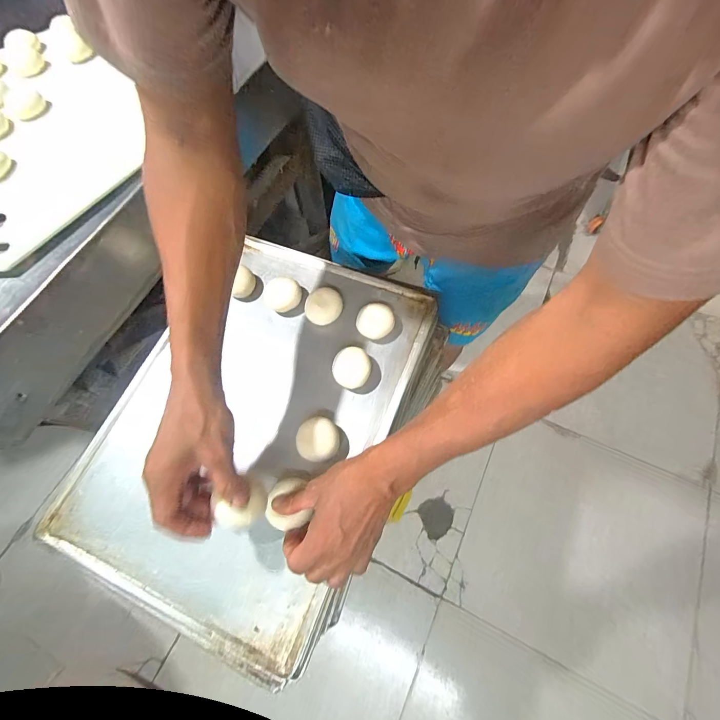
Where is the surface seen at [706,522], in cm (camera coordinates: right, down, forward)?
(94.9, 44.5, 94.2)

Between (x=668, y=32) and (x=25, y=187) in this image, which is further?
(x=25, y=187)

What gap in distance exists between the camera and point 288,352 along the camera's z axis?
18.41 inches

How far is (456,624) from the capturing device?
887 mm

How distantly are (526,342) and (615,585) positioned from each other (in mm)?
1043

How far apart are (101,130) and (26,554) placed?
1.12m

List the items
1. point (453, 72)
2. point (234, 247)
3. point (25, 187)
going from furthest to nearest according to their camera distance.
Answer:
point (25, 187) → point (234, 247) → point (453, 72)

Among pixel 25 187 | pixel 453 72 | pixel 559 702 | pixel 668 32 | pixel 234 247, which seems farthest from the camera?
pixel 559 702

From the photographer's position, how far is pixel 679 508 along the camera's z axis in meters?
0.96

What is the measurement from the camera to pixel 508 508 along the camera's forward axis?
3.288 feet

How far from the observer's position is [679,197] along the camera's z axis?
0.17 metres

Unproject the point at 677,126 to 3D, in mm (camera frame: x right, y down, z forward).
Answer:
(145, -106, 157)

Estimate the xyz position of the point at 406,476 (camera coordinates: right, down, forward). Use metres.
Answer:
(0.043, 0.107, 0.316)

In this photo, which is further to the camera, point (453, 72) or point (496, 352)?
point (496, 352)

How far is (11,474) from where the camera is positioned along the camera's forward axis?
106.6 centimetres

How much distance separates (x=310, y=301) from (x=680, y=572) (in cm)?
118.9

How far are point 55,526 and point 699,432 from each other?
1508 millimetres

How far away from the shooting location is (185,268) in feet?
0.98

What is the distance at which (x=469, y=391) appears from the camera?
0.956 ft

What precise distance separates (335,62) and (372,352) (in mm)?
294

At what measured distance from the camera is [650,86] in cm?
15.1

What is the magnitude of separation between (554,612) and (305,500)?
3.103 ft
